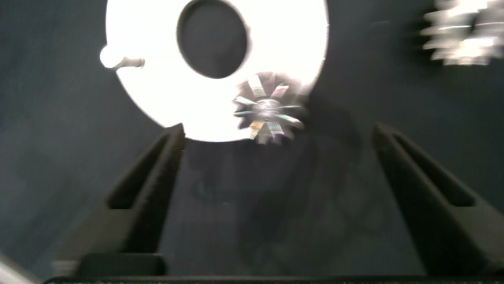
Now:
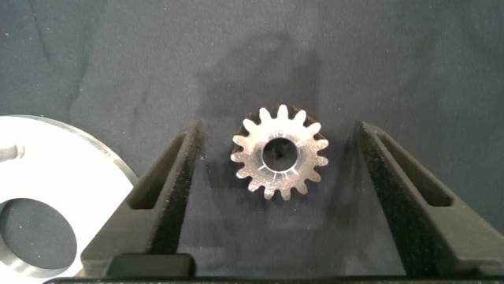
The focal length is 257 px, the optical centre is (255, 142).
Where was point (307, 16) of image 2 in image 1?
out of view
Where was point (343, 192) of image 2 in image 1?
[463, 93]
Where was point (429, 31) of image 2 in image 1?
out of view
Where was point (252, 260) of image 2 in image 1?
[366, 126]
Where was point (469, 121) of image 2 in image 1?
out of view
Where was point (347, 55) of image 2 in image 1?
out of view
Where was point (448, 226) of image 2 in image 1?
on the gripper
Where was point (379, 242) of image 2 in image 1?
[467, 144]
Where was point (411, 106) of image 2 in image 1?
out of view
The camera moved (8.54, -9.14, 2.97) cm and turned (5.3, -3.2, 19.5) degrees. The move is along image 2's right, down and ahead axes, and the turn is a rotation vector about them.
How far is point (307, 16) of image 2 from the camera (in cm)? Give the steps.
Match in image 1: out of view, so can't triangulate
Estimated depth ≈ 11.9 cm
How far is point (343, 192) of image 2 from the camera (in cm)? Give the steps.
Match in image 1: (463, 93)
Lens distortion: small
With the camera's turn undone = (463, 93) rotated by (-5.3, 3.2, -19.5) degrees = (456, 45)
Shift in y = 45 - 192 = -147 px
Pixels from centre = 45 - 142 = -97 px
Depth = (focal length · move down - pixels from centre · move ahead) / shift = (257 · (-9.14) - (-97) · 2.97) / (-147) = (-2348.98 - (-288.09)) / (-147) = -2060.89 / (-147) = 14.0 cm
